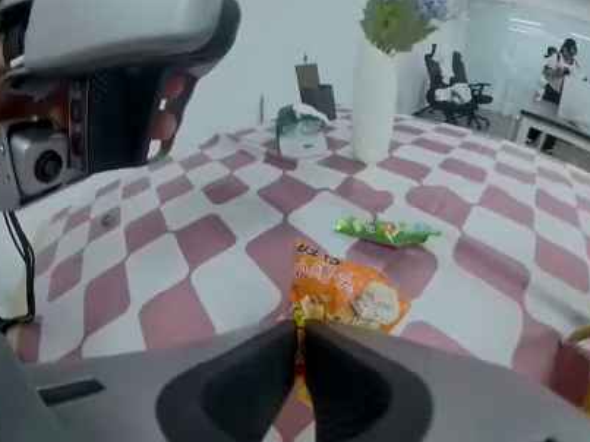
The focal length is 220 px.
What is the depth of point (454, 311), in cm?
15.4
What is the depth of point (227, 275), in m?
0.21
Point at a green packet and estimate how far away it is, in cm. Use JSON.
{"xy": [388, 231], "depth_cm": 20.7}
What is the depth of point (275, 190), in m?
0.32
